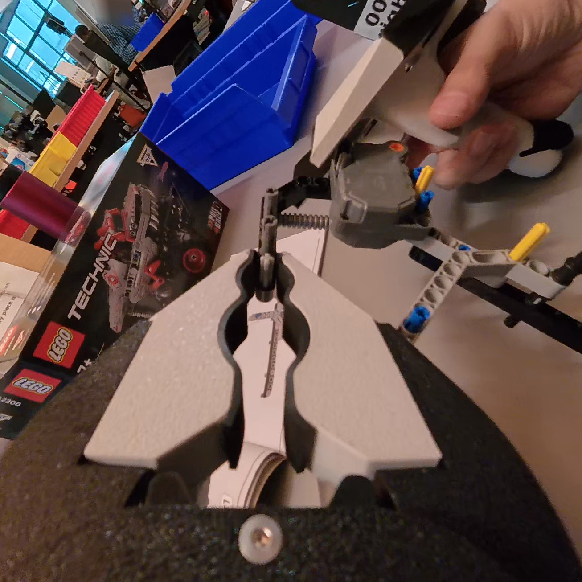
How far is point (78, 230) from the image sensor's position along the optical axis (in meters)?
0.330

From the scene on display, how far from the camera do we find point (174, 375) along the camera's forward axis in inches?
3.09

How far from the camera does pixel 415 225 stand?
144mm

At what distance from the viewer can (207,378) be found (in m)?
0.078

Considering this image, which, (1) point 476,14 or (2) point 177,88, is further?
(2) point 177,88

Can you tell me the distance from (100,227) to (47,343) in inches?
4.51

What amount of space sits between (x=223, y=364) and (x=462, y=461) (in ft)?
0.165

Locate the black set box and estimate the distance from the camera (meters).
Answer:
(132, 281), 0.338 meters

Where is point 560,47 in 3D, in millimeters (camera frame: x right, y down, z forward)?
(138, -126, 199)

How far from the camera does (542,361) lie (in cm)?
18.4

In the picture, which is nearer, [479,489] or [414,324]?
[479,489]

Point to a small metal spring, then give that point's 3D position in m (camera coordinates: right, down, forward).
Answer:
(301, 220), at (0.004, -0.031, 0.158)

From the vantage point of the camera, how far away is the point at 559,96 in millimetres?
212

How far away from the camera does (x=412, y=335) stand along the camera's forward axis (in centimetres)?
13.7

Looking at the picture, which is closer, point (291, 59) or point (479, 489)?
point (479, 489)

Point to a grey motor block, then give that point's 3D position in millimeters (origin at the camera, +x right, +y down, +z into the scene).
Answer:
(375,202), at (32, -34, 142)

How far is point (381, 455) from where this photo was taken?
66 mm

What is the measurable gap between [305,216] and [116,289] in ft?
0.783

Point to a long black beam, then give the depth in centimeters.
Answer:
(577, 337), 15.2 centimeters

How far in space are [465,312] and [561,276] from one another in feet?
0.275

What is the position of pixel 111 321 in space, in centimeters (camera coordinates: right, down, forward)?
(-16.4, 2.8, 31.3)
